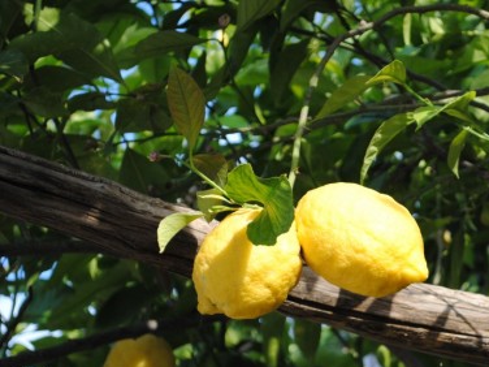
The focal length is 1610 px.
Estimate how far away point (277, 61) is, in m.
1.483
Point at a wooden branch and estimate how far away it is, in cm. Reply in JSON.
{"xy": [480, 328], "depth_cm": 129.5}
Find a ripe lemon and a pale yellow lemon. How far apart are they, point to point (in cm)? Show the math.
Ripe lemon: pixel (360, 240), depth ≈ 106.8 cm
Pale yellow lemon: pixel (245, 270), depth ≈ 105.4 cm
Difference across the image ≈ 7.8 cm
Depth difference = 106.8 − 105.4 = 1.4 cm
Straight-line distance = √(difference across the image² + depth difference²) = √(7.8² + 1.4²) = 7.9 cm
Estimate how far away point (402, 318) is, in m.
1.258
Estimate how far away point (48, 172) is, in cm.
117.8
